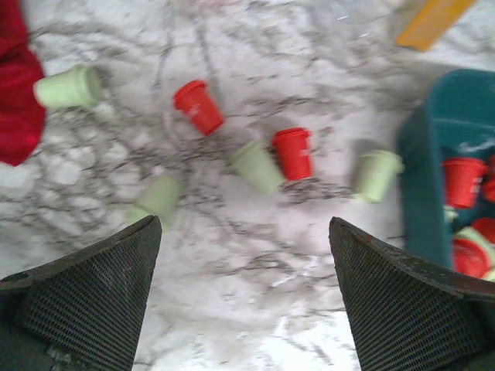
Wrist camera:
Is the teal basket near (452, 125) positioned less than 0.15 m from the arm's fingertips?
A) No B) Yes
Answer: A)
